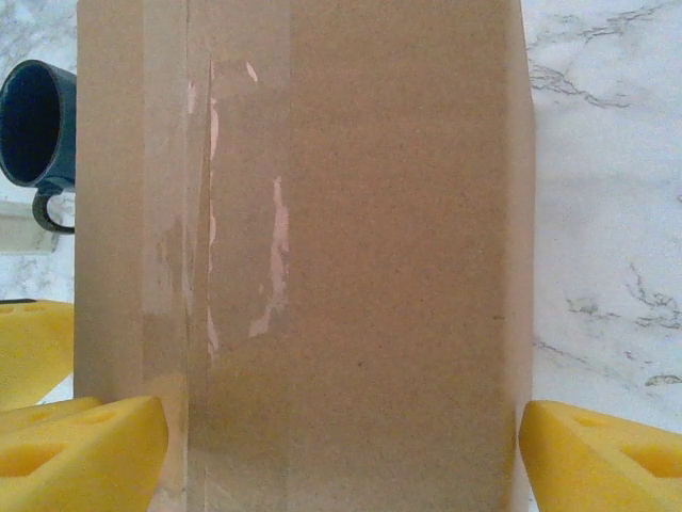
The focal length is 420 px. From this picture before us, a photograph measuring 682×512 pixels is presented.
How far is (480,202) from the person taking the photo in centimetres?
8.2

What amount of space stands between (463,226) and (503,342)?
0.078ft

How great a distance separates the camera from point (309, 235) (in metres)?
0.094

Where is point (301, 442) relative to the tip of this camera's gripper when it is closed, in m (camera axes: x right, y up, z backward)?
(-0.009, -0.005, 0.000)

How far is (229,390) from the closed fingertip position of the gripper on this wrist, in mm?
29

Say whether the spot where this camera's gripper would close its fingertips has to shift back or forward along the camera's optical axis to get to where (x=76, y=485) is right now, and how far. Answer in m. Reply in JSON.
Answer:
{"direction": "back", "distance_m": 0.028}

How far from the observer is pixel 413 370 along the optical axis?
3.40 inches

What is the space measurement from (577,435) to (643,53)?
0.696ft

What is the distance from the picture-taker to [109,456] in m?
0.073

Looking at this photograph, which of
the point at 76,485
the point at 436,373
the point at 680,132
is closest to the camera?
the point at 76,485

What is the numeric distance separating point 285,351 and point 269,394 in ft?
0.036

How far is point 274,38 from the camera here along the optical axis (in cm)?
9.6

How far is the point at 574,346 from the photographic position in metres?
0.215

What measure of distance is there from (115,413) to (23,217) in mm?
409

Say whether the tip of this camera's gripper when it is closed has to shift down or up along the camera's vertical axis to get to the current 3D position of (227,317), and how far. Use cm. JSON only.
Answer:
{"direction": "up", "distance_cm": 2.2}

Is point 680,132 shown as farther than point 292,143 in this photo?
Yes

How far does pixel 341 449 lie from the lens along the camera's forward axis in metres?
0.091

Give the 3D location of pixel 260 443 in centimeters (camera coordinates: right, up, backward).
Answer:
(-1.9, -4.3, -9.7)

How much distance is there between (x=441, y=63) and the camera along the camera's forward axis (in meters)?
0.085

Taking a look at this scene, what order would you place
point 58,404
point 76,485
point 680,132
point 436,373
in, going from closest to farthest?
point 76,485, point 436,373, point 58,404, point 680,132

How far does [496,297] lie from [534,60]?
197 mm

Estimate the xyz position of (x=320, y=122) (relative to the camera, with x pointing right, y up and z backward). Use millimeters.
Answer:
(-5, 30, -93)

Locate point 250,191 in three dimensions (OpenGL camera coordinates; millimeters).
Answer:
(-21, 16, -99)

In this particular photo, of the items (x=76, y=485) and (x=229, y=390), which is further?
(x=229, y=390)

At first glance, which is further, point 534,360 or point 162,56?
point 534,360

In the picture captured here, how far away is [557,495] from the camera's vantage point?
0.079 m
